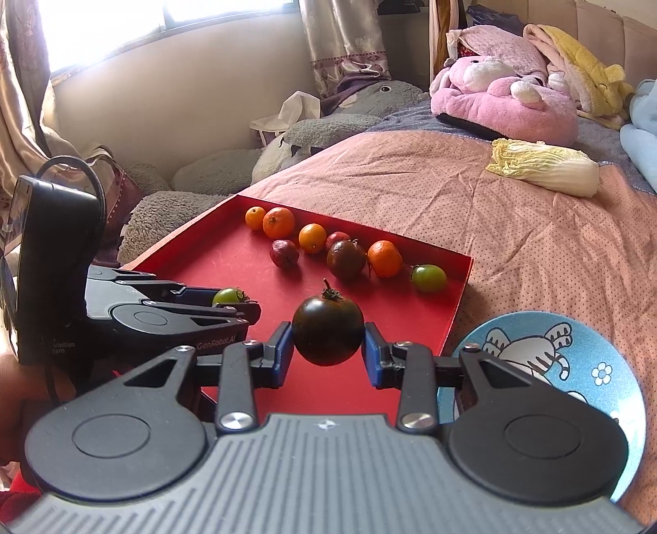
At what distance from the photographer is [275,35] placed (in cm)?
123.5

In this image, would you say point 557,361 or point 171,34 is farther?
point 171,34

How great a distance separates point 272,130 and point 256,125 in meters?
0.110

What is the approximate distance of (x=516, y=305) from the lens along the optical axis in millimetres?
270

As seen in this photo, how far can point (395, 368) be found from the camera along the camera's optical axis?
3.70 inches

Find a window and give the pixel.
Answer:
(103, 28)

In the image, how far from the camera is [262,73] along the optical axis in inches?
50.63

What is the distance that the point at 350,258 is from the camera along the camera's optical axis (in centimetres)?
30.7

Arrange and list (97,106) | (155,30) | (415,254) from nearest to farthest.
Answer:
1. (415,254)
2. (97,106)
3. (155,30)

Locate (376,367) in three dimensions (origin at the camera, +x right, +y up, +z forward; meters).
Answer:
(0.016, -0.037, 0.097)

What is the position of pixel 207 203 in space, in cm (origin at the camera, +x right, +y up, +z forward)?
(-38.1, 17.0, 90.9)

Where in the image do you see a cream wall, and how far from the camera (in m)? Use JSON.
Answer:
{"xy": [184, 103], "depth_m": 1.073}

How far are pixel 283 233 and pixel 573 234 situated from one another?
39.5 cm

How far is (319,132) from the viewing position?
0.938 meters

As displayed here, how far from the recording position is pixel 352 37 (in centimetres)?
127.8

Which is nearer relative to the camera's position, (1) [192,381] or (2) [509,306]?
(1) [192,381]

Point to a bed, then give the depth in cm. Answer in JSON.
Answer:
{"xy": [513, 246], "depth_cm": 33.4}

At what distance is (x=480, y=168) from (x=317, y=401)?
47.2 centimetres

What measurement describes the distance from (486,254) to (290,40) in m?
1.543

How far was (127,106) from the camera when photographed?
888 millimetres
